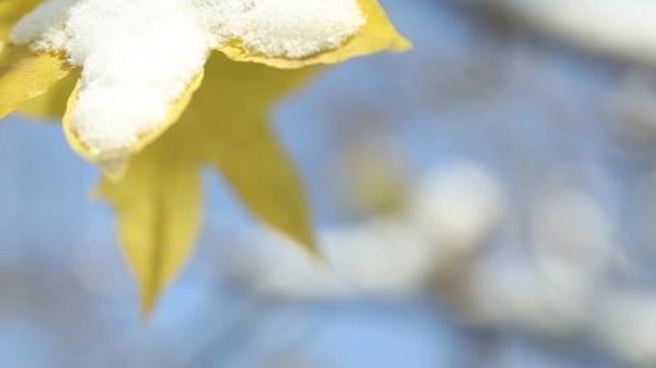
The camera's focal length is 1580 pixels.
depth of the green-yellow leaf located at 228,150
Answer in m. About 0.265 m from the camera.
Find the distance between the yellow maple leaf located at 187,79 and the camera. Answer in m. Close to 0.202 m.
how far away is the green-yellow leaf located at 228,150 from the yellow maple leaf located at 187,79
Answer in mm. Roughly 64 mm.
